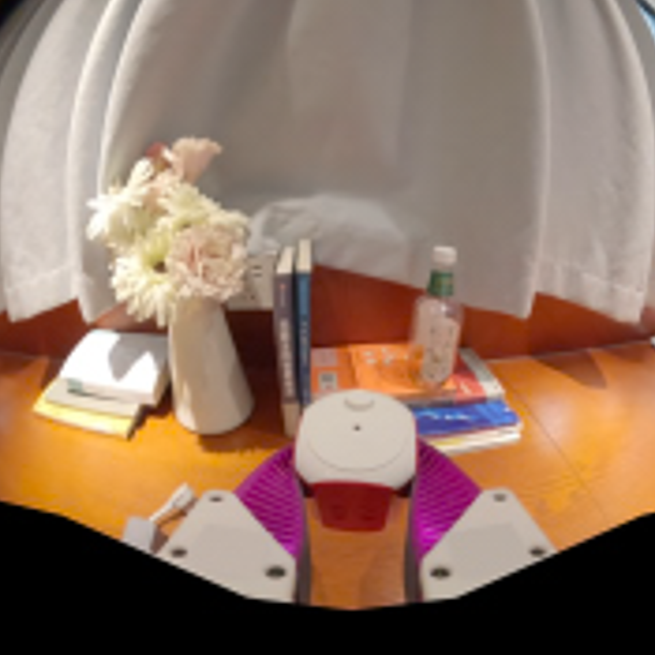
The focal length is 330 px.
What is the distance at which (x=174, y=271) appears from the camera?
294 mm

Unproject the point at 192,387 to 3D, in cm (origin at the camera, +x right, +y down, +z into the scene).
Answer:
(-18.5, 8.3, 41.8)

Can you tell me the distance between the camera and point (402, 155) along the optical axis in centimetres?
45.6

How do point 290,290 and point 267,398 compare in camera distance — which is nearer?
point 290,290

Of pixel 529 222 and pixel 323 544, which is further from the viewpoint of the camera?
pixel 529 222

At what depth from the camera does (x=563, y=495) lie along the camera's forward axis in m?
0.30

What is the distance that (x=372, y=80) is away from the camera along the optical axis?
15.23 inches

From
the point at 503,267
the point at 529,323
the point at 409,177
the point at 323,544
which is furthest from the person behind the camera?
the point at 529,323

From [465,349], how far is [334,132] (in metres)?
0.45

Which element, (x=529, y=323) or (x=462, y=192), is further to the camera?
(x=529, y=323)

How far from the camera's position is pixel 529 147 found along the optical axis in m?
0.32

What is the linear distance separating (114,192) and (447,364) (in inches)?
19.60

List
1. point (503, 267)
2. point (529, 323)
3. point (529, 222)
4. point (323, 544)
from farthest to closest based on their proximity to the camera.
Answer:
point (529, 323) > point (503, 267) > point (529, 222) > point (323, 544)

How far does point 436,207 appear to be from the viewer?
1.516 ft

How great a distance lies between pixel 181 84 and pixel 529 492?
72.6 cm

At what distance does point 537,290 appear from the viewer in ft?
1.74

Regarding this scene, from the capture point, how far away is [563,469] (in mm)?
337

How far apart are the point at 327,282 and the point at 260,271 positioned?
11.5 centimetres

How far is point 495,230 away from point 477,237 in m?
0.03

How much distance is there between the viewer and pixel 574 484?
1.006 feet

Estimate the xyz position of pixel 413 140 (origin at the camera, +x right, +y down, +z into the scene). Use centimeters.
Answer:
(13.1, -29.3, 44.0)

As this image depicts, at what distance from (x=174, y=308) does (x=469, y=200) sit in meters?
0.41

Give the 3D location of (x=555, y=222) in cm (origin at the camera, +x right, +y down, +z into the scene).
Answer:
(40.9, -18.7, 46.3)
